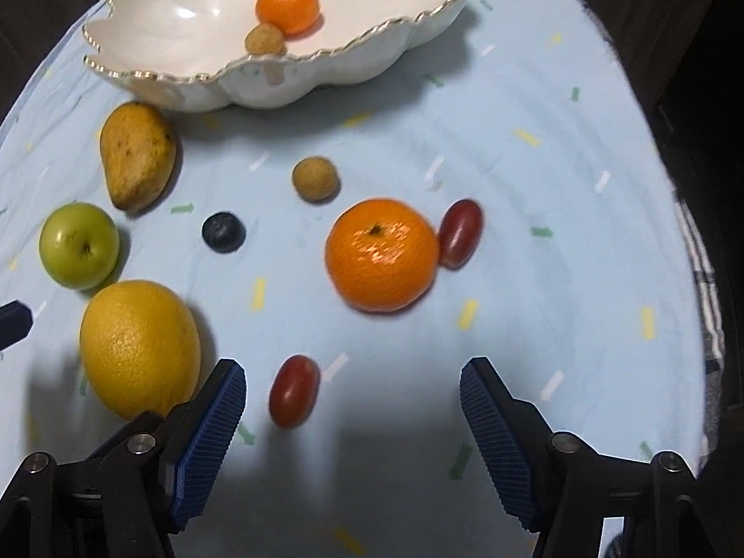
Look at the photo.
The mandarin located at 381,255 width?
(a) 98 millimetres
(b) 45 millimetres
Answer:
(b)
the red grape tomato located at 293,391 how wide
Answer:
18 millimetres.
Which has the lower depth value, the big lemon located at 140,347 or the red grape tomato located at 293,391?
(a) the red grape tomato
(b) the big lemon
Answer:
(b)
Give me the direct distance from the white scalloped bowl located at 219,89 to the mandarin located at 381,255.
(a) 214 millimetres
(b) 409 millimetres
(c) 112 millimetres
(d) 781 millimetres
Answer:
(c)
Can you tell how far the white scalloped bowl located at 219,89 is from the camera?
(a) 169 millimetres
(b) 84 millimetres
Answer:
(a)
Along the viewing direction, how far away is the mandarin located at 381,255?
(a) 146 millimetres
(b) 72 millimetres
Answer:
(a)
